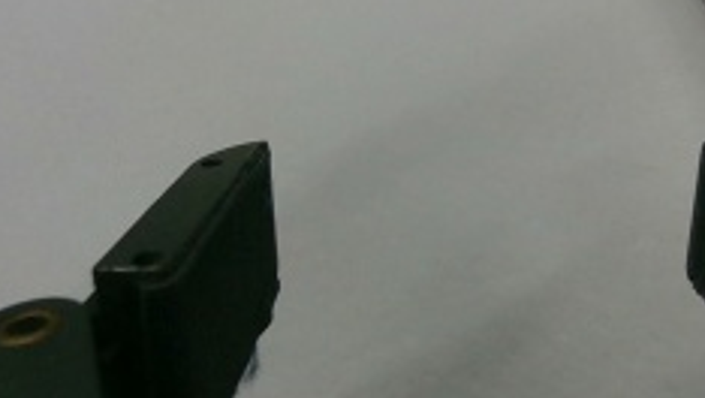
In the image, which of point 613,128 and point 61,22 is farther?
point 61,22

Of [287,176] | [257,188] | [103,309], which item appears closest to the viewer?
[103,309]

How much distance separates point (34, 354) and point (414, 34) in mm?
147

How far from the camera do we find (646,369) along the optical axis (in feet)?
0.437

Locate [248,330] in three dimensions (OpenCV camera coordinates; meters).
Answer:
(-0.013, 0.017, 0.091)

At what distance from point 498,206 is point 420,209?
0.064 ft

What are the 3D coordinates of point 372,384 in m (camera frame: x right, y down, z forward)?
(0.005, 0.040, 0.147)

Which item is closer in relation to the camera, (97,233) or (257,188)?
(257,188)

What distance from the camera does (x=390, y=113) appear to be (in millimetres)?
179

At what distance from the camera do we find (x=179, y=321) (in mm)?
70

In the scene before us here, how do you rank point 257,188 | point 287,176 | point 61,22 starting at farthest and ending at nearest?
point 61,22
point 287,176
point 257,188

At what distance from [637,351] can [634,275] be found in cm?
1.7

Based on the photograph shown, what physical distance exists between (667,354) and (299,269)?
8.6 cm

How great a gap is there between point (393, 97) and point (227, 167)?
9.7 centimetres

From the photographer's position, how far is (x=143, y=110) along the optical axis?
200 mm

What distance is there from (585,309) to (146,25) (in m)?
0.162

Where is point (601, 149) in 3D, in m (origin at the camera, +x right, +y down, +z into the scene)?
(0.063, -0.012, 0.158)

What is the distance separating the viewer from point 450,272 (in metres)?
0.154

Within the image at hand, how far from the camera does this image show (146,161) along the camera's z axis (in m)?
0.191

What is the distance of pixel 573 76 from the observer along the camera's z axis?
0.558 ft

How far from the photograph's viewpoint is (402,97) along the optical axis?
0.180 m

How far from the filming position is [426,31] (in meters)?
0.189
